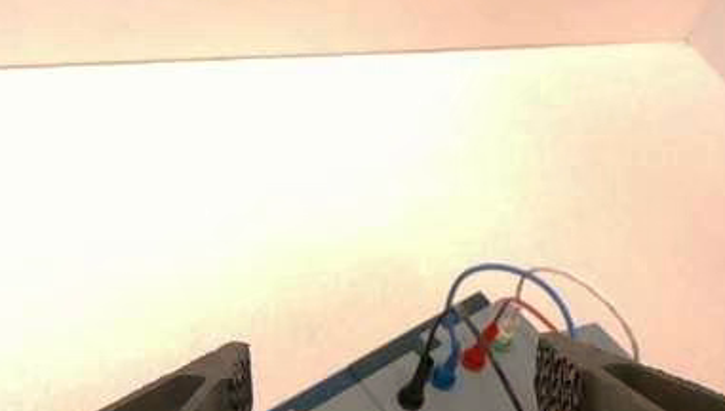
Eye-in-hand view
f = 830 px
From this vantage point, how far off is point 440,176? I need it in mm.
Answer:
Roughly 652 mm.
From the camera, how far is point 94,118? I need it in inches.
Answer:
23.6 in from the camera.
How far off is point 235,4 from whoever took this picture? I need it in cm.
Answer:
The depth is 64.4 cm.
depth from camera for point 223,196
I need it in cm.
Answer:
Roughly 57.9 cm.
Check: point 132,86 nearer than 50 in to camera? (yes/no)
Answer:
Yes.
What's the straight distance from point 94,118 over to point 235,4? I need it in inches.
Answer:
roughly 5.6 in
